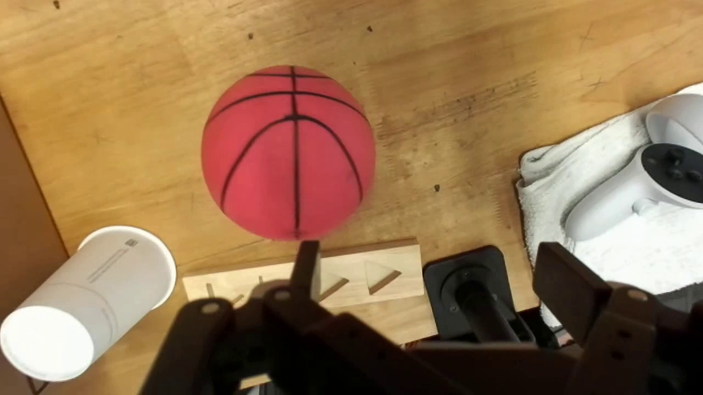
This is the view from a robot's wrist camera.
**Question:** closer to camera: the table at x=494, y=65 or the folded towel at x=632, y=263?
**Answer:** the table

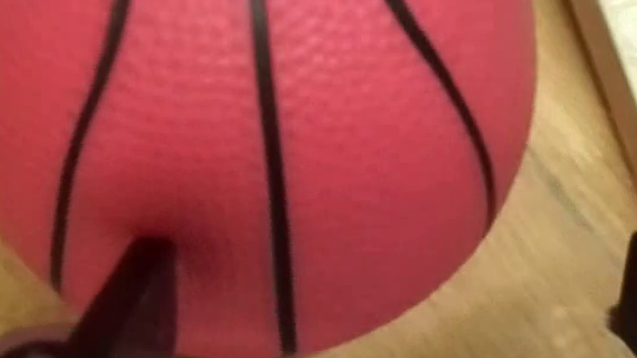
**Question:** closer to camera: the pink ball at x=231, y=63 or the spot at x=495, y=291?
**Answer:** the pink ball at x=231, y=63

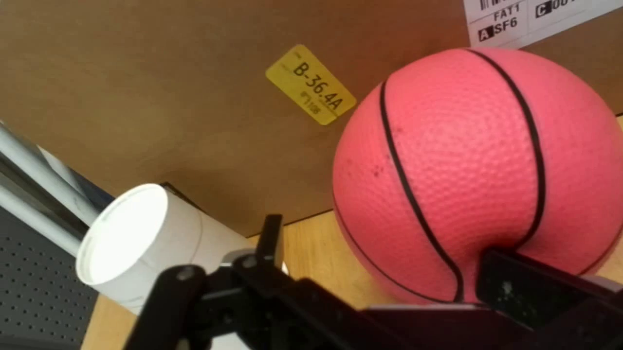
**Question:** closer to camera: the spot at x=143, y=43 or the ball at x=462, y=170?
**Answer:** the ball at x=462, y=170

